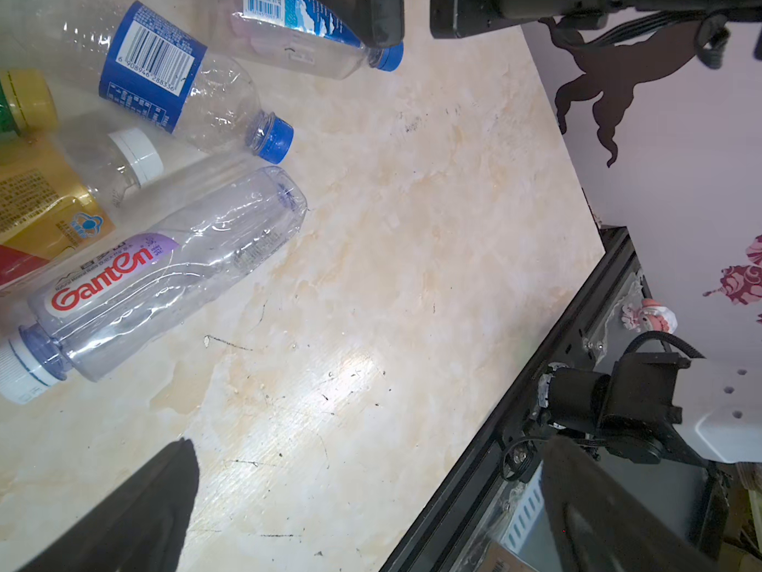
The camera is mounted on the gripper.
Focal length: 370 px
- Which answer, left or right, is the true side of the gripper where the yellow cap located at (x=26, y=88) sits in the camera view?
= left
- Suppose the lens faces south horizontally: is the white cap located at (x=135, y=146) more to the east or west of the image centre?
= east
